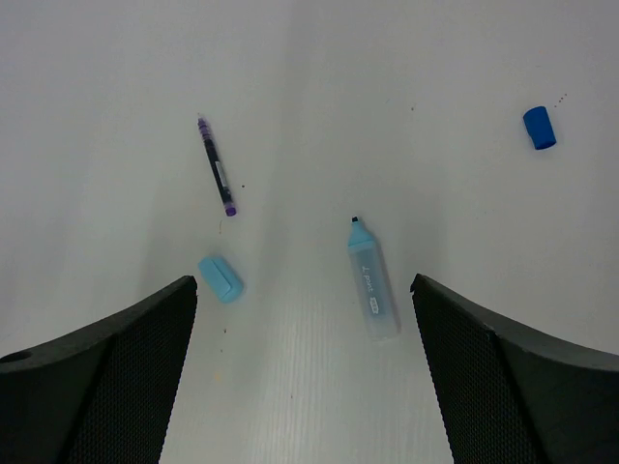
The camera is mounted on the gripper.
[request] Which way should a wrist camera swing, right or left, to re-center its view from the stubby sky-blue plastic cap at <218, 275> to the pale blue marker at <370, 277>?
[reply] right
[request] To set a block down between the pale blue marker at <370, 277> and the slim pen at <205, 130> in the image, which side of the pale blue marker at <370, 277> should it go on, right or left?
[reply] left
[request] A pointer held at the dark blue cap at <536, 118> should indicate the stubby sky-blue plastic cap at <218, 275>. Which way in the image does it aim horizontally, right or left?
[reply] left
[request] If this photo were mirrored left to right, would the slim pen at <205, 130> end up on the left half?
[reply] no
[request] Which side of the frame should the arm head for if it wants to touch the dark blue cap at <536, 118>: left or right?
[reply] right
